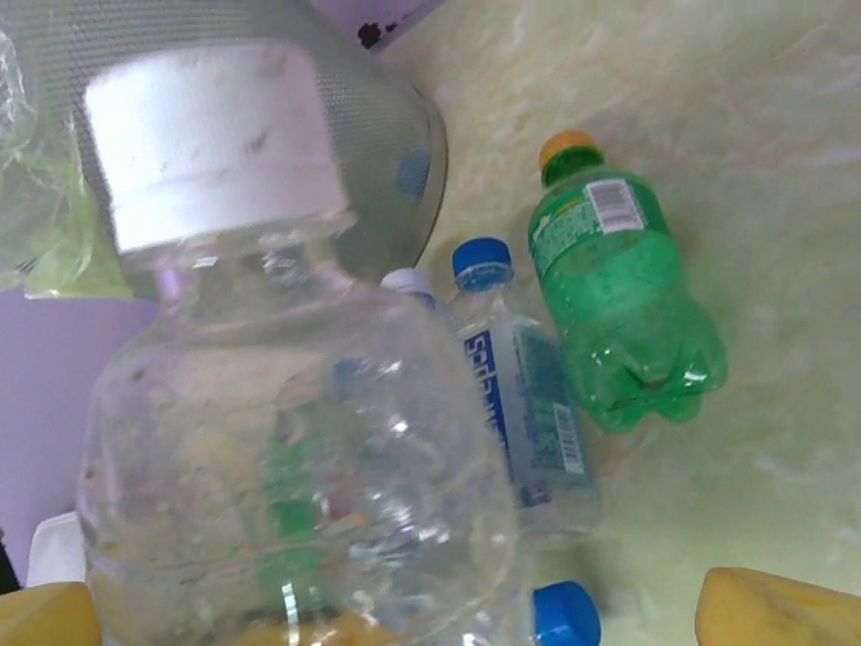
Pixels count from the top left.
Is it true that advancing the gripper 0.12 metres would make its fingertips undershoot the blue-capped bottle at (515, 358)?
yes
Is the blue-capped bottle at (515, 358) right or left of the gripper's fingertips from this viewpoint?
right
State whether the green bottle at (643, 347) appears to the left or right of the gripper in the photo.
right
